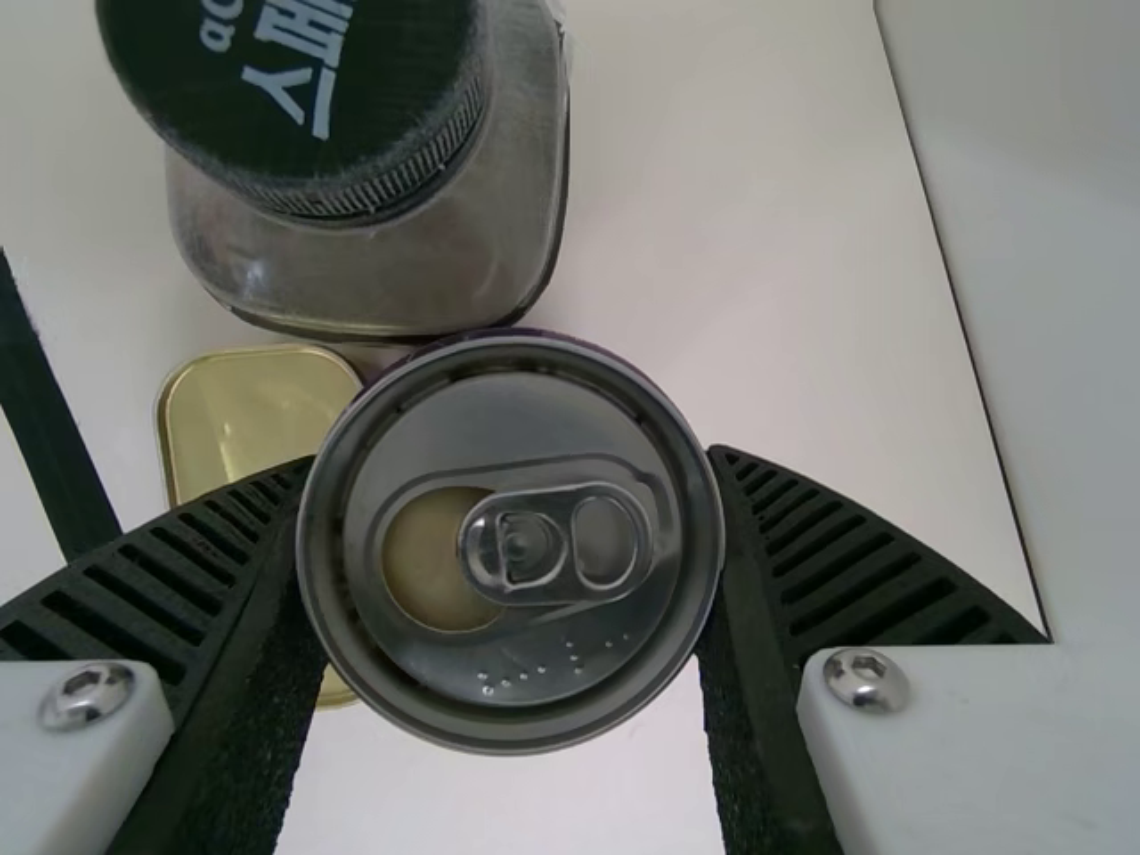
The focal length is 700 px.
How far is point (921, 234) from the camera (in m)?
0.249
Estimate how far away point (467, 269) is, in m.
0.108
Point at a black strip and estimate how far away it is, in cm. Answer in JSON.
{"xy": [81, 515], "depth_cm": 22.8}
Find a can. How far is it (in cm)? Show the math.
Pixel: (512, 521)
Edges: (320, 637), (700, 447)
Apparent size = √((700 − 320)² + (637 − 447)²) = 425 px
True size ≈ 5.4 cm
Depth = focal length × true size ÷ apparent size = 700 × 5.4 ÷ 425 = 8.9 cm
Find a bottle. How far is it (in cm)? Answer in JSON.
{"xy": [366, 150], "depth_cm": 7.1}
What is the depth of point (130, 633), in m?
0.074
